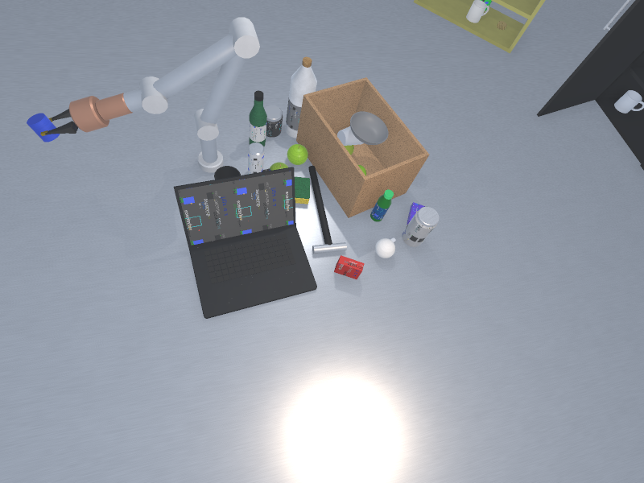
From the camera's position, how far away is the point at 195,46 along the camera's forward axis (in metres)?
1.64

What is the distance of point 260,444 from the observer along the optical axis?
1000 millimetres

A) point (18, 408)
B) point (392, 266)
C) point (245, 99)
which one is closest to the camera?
point (18, 408)

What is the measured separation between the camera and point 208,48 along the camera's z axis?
0.99m

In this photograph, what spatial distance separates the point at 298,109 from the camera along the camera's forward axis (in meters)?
1.38

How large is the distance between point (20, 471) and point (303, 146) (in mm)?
1176

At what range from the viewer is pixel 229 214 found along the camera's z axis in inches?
46.75

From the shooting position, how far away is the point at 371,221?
1379mm

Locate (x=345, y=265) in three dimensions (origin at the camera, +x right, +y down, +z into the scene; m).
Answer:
(0.073, 0.073, 1.202)

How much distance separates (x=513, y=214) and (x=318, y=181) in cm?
76.4

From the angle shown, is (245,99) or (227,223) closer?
(227,223)

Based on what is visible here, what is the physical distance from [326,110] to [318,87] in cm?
29.4

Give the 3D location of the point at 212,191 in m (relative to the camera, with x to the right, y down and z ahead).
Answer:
(-0.314, -0.144, 1.122)

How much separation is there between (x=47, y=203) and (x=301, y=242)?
0.79 metres

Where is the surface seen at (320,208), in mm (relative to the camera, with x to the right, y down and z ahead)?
(-4, -111, 1338)

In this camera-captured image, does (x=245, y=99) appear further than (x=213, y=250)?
Yes

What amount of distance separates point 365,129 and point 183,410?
1.04 m

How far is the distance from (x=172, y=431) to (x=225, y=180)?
67.2cm

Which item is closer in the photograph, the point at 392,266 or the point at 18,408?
the point at 18,408

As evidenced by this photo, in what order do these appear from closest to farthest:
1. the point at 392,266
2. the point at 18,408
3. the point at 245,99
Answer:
the point at 18,408
the point at 392,266
the point at 245,99

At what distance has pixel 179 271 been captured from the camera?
3.861 ft

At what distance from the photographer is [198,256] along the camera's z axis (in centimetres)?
119.7

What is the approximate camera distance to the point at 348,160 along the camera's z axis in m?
1.22
